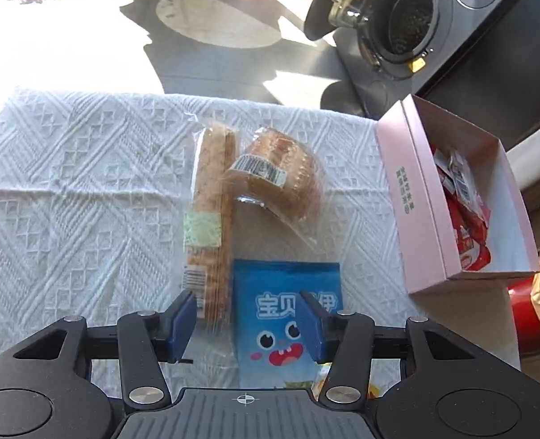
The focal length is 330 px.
the surface at column 180, row 237 depth value: 9 inches.
distance to the surface at column 251, row 173 minus distance to the surface at column 34, row 433: 7 inches.
depth separation the surface at column 479, row 301 to the surface at column 474, row 59: 16 inches.
farther object (the surface at column 22, row 256 | the surface at column 93, row 58): The surface at column 93, row 58.
